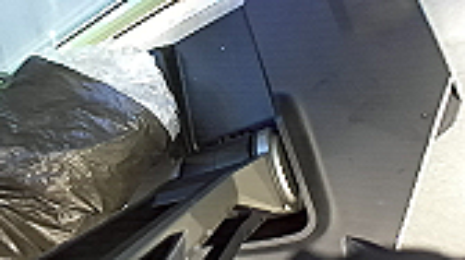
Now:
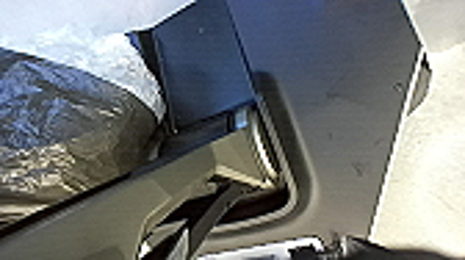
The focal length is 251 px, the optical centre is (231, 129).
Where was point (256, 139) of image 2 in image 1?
[275, 163]
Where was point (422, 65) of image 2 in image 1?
[450, 96]
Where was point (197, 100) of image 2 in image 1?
[218, 117]
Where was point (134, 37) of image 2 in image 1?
[158, 54]
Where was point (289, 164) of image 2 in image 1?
[308, 189]
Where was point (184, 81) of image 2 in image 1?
[205, 97]
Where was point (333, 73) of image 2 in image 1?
[356, 97]
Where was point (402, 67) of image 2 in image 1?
[430, 96]
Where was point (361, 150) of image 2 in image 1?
[383, 177]
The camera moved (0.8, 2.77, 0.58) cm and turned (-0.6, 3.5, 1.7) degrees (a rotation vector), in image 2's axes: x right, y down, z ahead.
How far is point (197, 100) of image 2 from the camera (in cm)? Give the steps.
In image 1: (218, 117)
Lens distortion: small
With the camera's turn undone = (218, 117) rotated by (0.6, -3.5, -1.7) degrees = (202, 115)
Shift in y = 115 - 100 = 15 px
Pixels from centre = 115 - 129 = -14 px
Depth = (focal length · move down - pixels from centre · move ahead) / shift = (251 · 2.77 - (-14) · 0.58) / 15 = (695.27 - (-8.12)) / 15 = 703.39 / 15 = 46.9 cm
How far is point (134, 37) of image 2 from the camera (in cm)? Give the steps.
In image 1: (158, 54)
Lens distortion: small
With the camera's turn undone = (158, 54) rotated by (0.6, -3.5, -1.7) degrees = (138, 52)
Shift in y = 52 - 37 = 15 px
Pixels from centre = 52 - 129 = -77 px
Depth = (focal length · move down - pixels from centre · move ahead) / shift = (251 · 2.77 - (-77) · 0.58) / 15 = (695.27 - (-44.66)) / 15 = 739.93 / 15 = 49.3 cm
